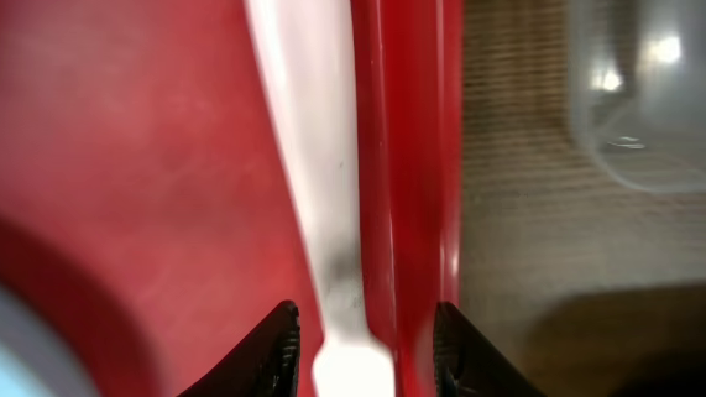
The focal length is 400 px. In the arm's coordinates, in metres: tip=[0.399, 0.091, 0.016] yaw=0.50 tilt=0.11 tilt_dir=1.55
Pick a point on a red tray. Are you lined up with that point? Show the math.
Red tray: at (137, 235)
Where the gripper would land: (362, 276)
Gap right in the image ≈ -0.062 m
Gap up in the image ≈ 0.011 m
Image right, in the arm's axes = (cos(yaw), sin(yaw)) = (cos(0.50), sin(0.50)) = (0.878, 0.479)
Image up, in the arm's axes = (-sin(yaw), cos(yaw)) = (-0.479, 0.878)
Move = gap right * image right + gap up * image up = -0.062 * (0.878, 0.479) + 0.011 * (-0.479, 0.878) = (-0.060, -0.020) m
Goal = tip + move = (0.399, 0.091) + (-0.060, -0.020) = (0.339, 0.071) m
Distance to move = sqrt((-0.060)^2 + (-0.020)^2) = 0.063 m
Lined up (within 0.02 m)? 0.063 >= 0.02, so no
